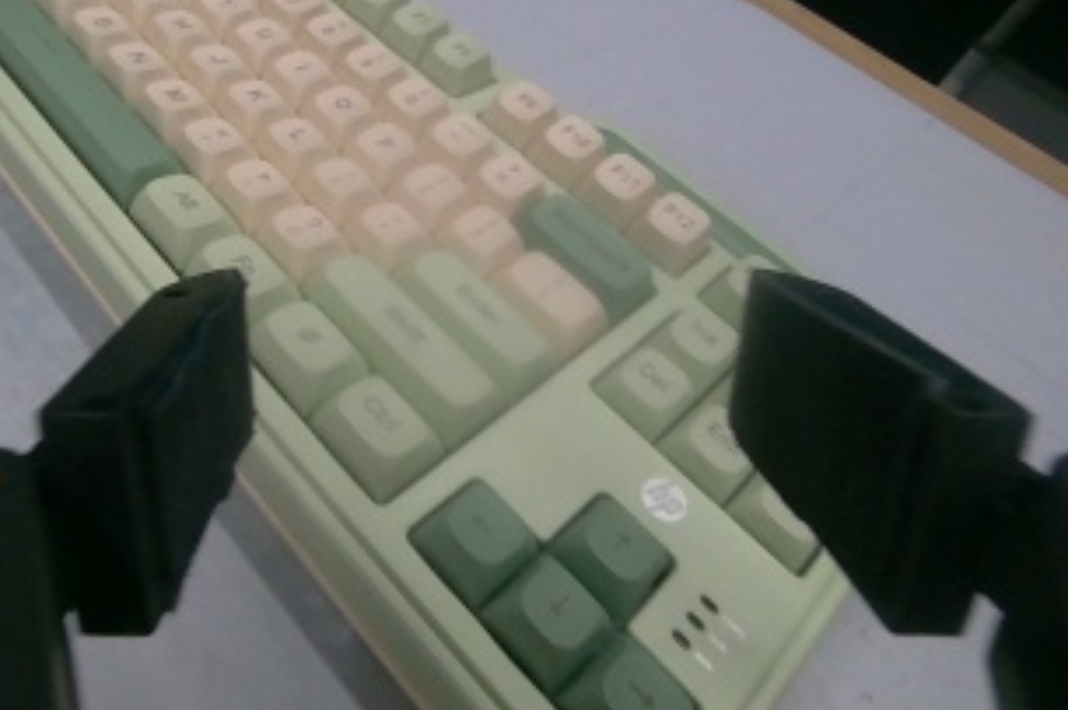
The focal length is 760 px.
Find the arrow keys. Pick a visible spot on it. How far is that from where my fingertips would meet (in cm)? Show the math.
Where the fingertips would meet: at (492, 341), depth ≈ 11.2 cm
Arrow keys: at (541, 568), depth ≈ 13.8 cm
Ahead = object depth - fingertip depth = 13.8 - 11.2 = 2.6 cm
Right of the fingertips ≈ 1.1 cm
Down from the fingertips ≈ 4.3 cm
Straight-line distance = √(ahead² + right² + down²) = √(2.6² + 1.1² + 4.3²) = 5.1 cm
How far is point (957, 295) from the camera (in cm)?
28.2
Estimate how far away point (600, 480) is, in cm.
15.9
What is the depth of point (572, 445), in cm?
16.3
